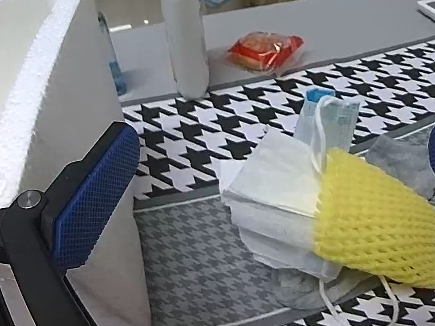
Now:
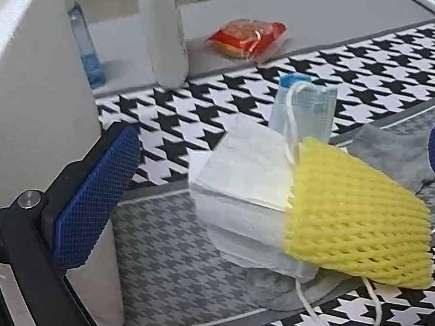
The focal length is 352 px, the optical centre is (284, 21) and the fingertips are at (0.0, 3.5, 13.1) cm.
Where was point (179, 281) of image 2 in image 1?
[206, 283]
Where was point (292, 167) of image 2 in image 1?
[319, 175]
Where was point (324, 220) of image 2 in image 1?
[350, 224]
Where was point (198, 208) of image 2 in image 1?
[233, 213]
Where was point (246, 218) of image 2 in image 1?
[276, 223]
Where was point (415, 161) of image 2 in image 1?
[427, 170]
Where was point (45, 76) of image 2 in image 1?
[84, 89]
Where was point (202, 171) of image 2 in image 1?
[236, 179]
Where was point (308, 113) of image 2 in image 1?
[332, 125]
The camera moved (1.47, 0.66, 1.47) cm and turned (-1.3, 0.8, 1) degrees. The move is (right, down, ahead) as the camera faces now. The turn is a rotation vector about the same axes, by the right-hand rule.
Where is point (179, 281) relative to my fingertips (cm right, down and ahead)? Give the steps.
Same point in image 1: (206, 283)
Lens distortion: too large to triangulate
Depth by eye: about 16.8 cm
Right of the camera: about -6.5 cm
Down from the camera: about 16.2 cm
From the fingertips = (right, down, depth) - fingertips = (-6.5, 16.2, 16.8) - (0.0, 3.5, 13.1) = (-6.5, 12.7, 3.7) cm
Is that point where the fingertips would close? no
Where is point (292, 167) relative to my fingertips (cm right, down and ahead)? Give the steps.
Same point in image 1: (319, 175)
Lens distortion: too large to triangulate
Depth by eye: about 17.5 cm
Right of the camera: about 0.5 cm
Down from the camera: about 7.7 cm
From the fingertips = (right, down, depth) - fingertips = (0.5, 7.7, 17.5) - (0.0, 3.5, 13.1) = (0.5, 4.2, 4.4) cm
Is that point where the fingertips would close? no
